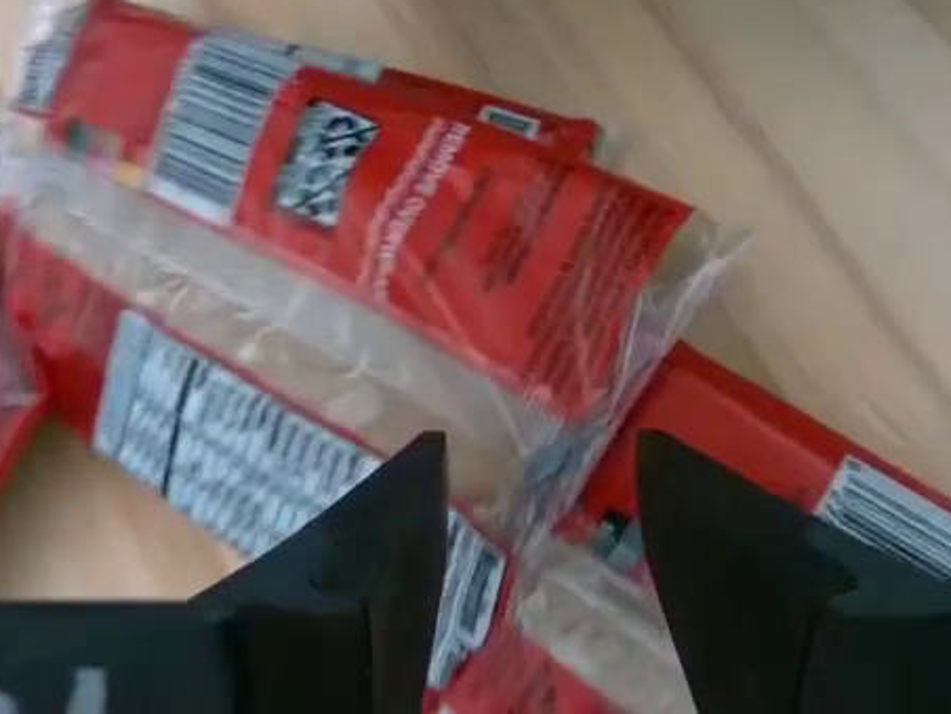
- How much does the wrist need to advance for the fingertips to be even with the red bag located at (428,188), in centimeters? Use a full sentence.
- In the pointing direction, the distance still to close between the jaws and the red bag located at (428,188) is 3.2 centimeters.
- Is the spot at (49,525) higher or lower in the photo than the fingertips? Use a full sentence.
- In the photo, the spot at (49,525) appears lower than the fingertips.
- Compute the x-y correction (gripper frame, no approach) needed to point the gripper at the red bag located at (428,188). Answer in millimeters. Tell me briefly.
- Shift 21 millimeters to the left and 37 millimeters up.
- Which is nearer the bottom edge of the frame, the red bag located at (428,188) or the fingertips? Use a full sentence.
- The fingertips are closer to the bottom edge than the red bag located at (428,188).
